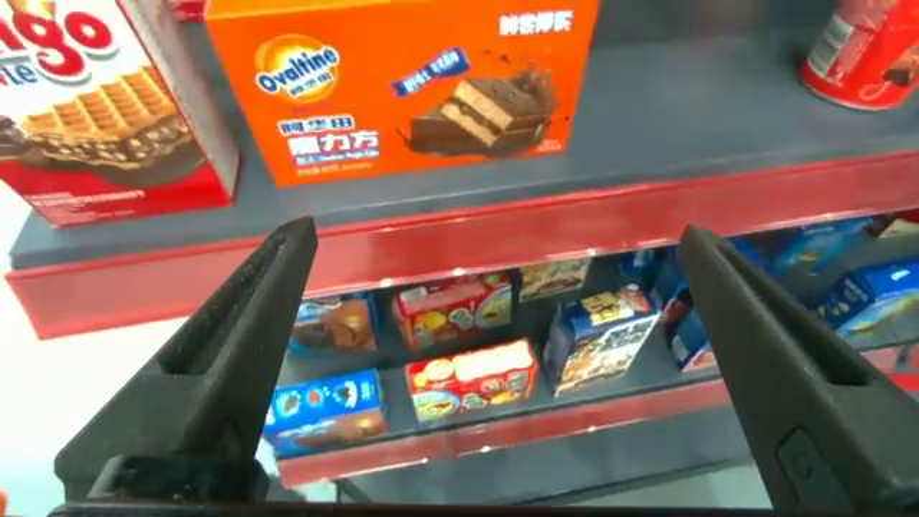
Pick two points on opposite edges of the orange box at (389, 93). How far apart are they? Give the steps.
Physical span: about 18.6 cm
Edges: (236, 93), (577, 93)
Apparent span = 577 - 236 = 341 px
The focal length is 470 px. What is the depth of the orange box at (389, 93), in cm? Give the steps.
Distance = focal length * physical span / apparent span = 470 * 18.6 / 341 = 25.6 cm
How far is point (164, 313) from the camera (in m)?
0.31
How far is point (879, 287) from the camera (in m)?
0.60
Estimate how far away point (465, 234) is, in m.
0.30
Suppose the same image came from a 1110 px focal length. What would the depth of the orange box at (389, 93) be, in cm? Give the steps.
Distance = focal length * physical span / apparent span = 1110 * 18.6 / 341 = 60.5 cm
